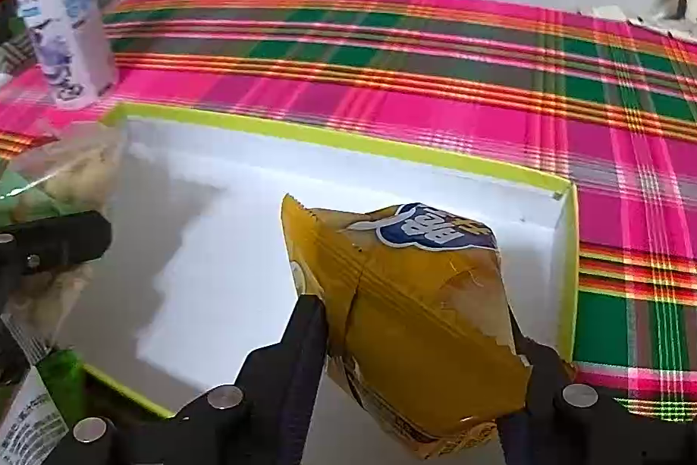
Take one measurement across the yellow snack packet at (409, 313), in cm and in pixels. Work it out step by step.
True span ≈ 4.3 cm
Edges: (329, 335), (504, 288)
Apparent span = √((504 - 329)² + (335 - 288)²) = 181 px
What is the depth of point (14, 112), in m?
0.336
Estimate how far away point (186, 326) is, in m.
0.186
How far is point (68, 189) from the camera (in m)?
0.144
